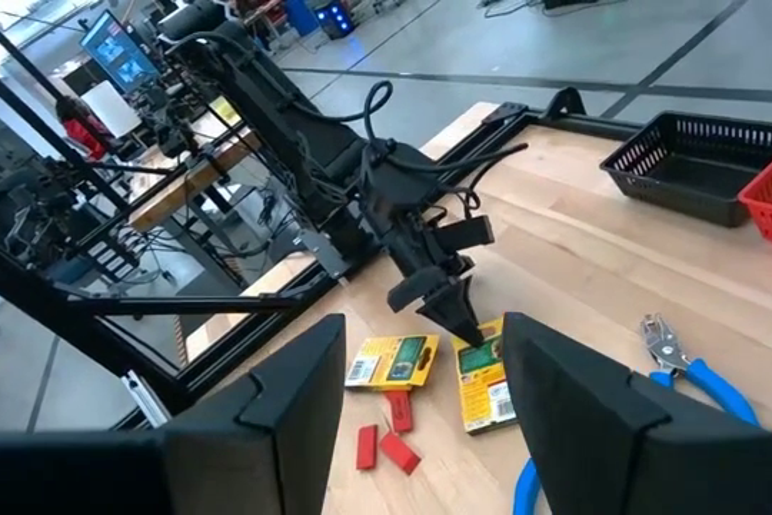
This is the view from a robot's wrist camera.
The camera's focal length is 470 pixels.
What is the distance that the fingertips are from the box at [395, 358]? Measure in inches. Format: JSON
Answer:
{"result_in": 17.7}
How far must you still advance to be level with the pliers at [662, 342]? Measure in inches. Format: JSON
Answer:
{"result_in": 10.3}
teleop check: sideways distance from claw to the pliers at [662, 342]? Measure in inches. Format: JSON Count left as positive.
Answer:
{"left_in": -9.3}
